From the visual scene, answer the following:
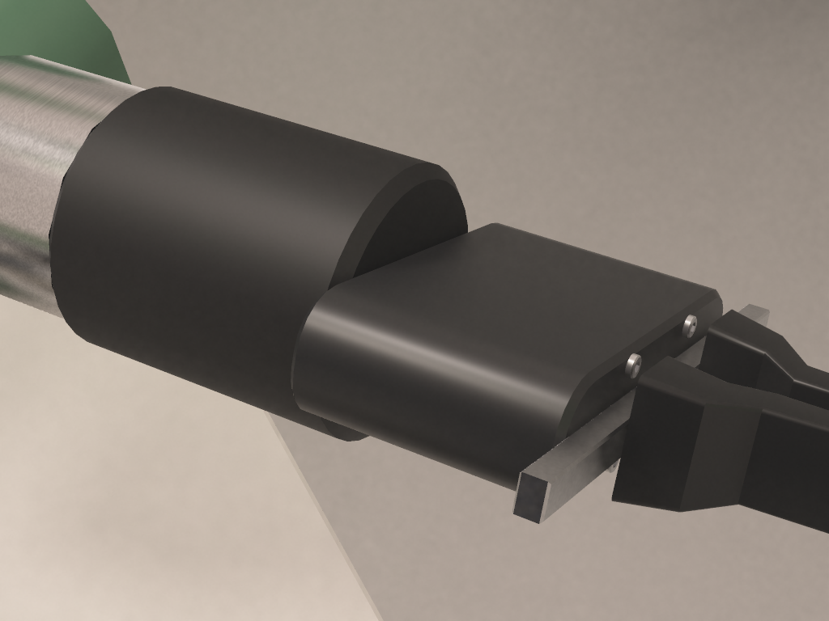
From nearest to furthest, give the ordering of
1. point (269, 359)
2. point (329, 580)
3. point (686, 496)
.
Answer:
1. point (686, 496)
2. point (269, 359)
3. point (329, 580)

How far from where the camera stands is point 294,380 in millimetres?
310

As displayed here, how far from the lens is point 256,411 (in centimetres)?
56.1

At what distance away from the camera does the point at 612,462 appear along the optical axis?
11.62 inches

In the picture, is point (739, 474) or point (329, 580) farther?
point (329, 580)

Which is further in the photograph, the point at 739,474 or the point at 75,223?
the point at 75,223

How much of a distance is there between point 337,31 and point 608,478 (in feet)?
2.53

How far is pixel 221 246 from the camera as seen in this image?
33.2cm

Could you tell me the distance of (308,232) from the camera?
32.6 centimetres

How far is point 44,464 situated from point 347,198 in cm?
25.5

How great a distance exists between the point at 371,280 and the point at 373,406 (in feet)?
0.10

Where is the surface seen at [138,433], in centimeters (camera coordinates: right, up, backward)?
(-9.8, -4.3, -55.3)

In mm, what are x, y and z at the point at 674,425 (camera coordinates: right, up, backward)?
(49, -22, -295)

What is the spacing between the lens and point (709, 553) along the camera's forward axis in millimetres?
1361

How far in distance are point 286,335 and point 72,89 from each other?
0.297 feet

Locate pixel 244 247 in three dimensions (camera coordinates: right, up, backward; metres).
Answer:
(-0.036, 0.013, -0.330)

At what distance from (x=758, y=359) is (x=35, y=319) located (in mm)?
345

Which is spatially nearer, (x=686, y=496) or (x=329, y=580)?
(x=686, y=496)

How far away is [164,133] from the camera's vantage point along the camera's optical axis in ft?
1.15

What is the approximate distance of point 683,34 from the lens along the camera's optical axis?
6.359 feet

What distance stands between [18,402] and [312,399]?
283mm

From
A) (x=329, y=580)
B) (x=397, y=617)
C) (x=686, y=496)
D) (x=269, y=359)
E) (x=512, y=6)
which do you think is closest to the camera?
(x=686, y=496)

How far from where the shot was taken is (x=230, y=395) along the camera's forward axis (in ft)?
1.17
